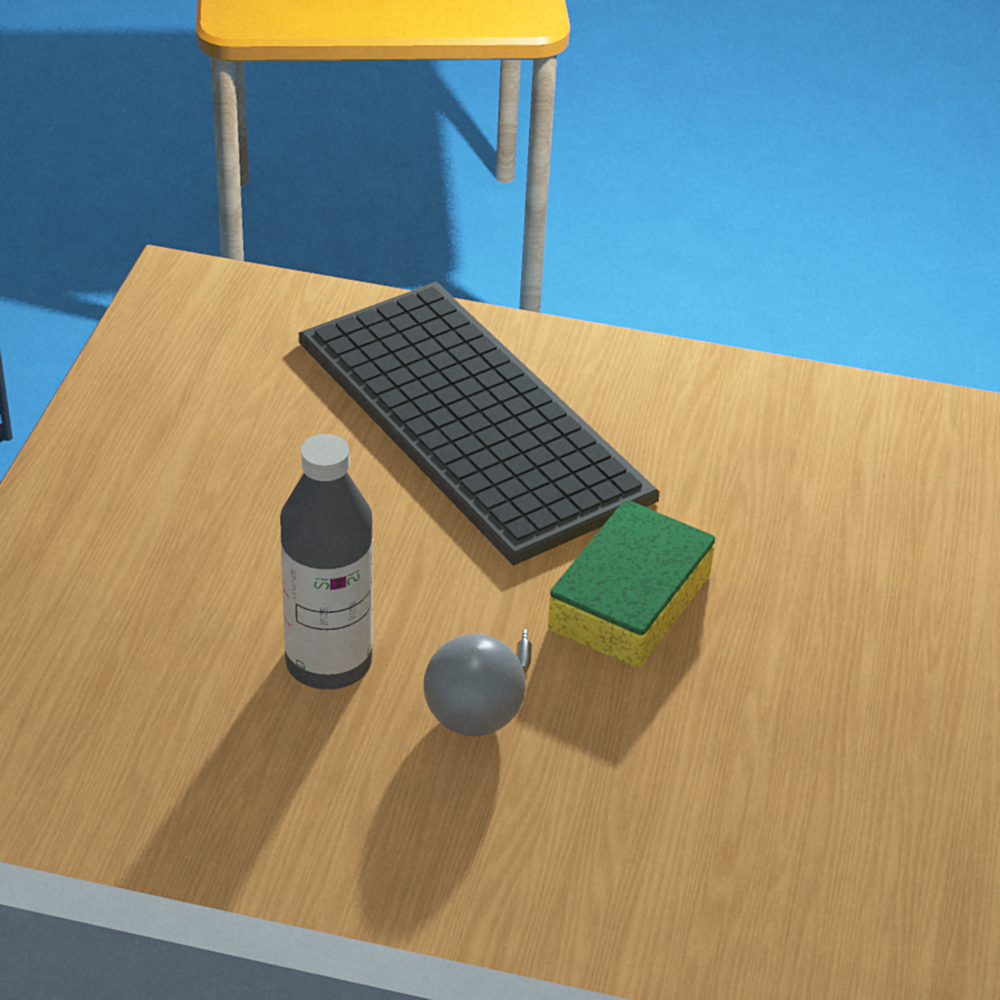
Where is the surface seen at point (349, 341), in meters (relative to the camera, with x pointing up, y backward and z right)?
(0.124, -1.748, -0.118)

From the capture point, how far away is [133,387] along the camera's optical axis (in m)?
1.722

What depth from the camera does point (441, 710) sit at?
1436 mm

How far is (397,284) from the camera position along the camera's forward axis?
9.883ft

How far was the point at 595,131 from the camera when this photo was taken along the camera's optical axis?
331.3 cm

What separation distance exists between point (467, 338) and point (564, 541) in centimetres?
22.9

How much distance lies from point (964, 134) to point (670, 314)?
66.2 centimetres

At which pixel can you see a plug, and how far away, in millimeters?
(524, 651), 1514 millimeters

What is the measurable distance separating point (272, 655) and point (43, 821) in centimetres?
20.0

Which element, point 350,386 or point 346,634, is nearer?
point 346,634

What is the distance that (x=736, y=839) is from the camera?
55.62 inches

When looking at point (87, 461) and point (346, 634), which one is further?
point (87, 461)

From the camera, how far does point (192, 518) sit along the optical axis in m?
1.615

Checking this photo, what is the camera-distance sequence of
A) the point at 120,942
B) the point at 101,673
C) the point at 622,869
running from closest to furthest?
the point at 120,942
the point at 622,869
the point at 101,673

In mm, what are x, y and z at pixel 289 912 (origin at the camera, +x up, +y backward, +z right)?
(-251, -1357, -128)

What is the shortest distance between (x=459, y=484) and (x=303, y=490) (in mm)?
248

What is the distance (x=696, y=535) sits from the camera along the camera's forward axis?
5.137 feet

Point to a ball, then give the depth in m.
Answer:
(474, 685), 1.424 m

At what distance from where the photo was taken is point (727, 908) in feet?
4.501
